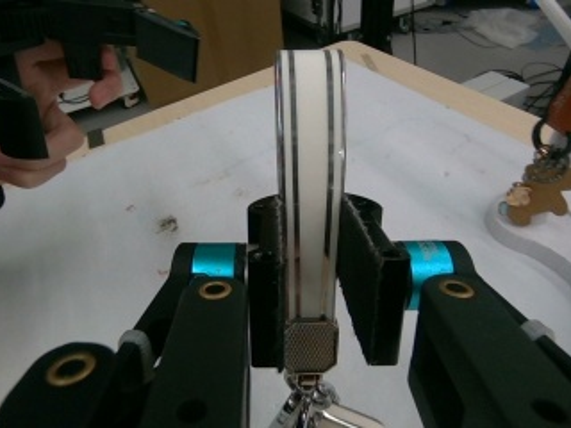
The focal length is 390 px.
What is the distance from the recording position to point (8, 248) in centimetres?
35.2

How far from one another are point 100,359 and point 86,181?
41.5 cm

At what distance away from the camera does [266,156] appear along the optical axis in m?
0.416

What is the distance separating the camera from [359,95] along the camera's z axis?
1.607 feet

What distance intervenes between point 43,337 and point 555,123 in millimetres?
372

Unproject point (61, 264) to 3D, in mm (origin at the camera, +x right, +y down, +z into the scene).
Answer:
(-196, 44, 331)

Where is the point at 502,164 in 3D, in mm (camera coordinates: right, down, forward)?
(203, -46, 369)

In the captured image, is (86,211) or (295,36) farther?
(295,36)

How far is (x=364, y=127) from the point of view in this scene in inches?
17.21

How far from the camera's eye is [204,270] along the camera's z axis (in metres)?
0.076

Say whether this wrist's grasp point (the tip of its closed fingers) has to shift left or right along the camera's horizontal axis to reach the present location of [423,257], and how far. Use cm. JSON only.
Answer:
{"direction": "right", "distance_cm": 2.3}

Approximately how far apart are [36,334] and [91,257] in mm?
75

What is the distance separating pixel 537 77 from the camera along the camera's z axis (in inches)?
67.34

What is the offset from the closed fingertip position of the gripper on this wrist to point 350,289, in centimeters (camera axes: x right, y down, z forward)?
(1.0, 1.1, -2.6)

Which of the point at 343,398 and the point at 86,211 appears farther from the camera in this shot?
the point at 86,211

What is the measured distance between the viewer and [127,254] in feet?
1.091

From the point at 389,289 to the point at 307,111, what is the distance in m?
0.040

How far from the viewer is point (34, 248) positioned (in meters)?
0.348

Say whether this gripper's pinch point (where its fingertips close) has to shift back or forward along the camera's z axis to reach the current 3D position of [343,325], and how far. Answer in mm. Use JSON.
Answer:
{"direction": "forward", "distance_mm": 155}

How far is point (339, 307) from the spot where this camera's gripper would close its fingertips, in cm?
17.7

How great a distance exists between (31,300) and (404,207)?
322 millimetres

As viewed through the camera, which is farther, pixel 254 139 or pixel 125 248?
pixel 254 139

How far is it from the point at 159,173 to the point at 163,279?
145mm

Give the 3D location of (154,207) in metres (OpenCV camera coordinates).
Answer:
(-0.128, -0.006, 0.374)

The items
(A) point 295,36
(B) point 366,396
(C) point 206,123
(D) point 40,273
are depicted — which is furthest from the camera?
(A) point 295,36

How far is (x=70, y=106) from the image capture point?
172.1 cm

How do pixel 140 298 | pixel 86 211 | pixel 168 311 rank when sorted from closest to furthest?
pixel 168 311, pixel 140 298, pixel 86 211
